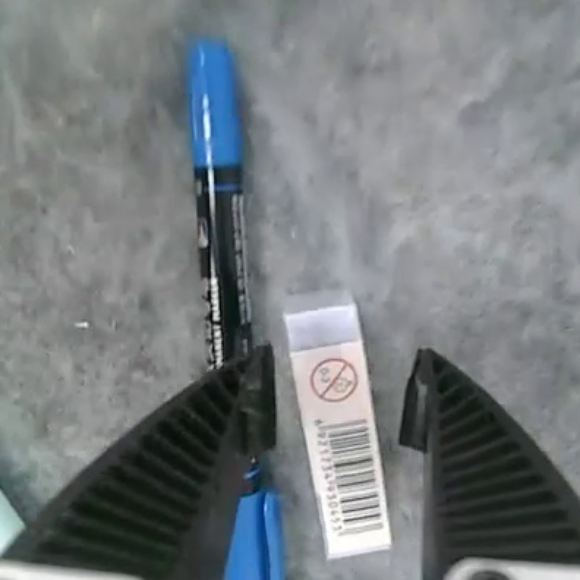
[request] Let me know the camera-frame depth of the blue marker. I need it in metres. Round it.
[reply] 0.14m.
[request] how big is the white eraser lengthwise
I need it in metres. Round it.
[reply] 0.06m.
